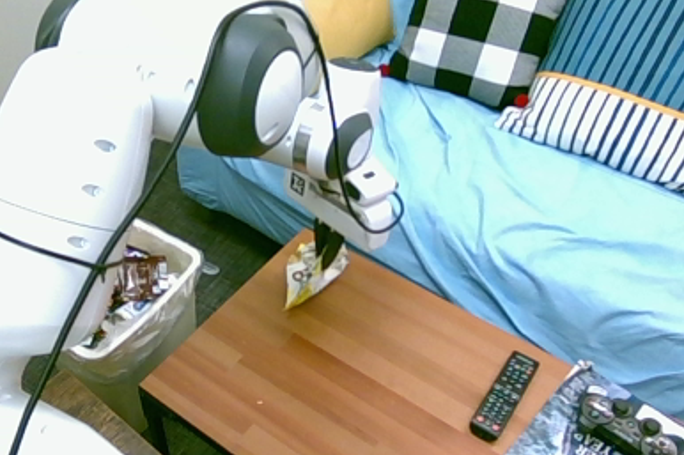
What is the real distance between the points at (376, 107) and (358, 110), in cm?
5.8
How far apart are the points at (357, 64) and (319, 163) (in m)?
0.146
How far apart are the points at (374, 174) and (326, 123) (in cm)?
15.3
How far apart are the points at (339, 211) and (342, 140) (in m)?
0.189
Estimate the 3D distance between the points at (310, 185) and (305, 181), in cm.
1.3
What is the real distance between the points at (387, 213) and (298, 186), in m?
0.166
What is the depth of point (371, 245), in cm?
99.4
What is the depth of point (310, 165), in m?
0.878
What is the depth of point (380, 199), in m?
0.967
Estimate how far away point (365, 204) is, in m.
0.957
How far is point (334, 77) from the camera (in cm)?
89.3
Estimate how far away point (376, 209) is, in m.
0.971
